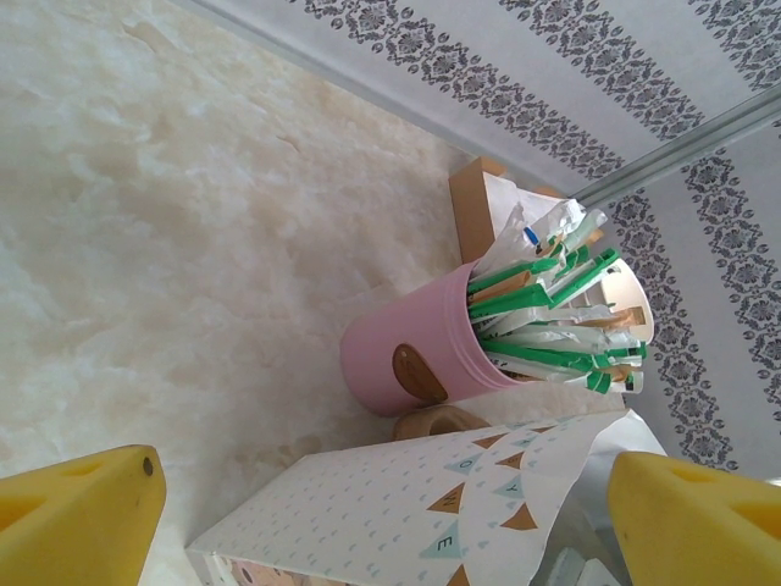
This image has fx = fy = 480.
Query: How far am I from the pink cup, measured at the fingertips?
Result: about 0.28m
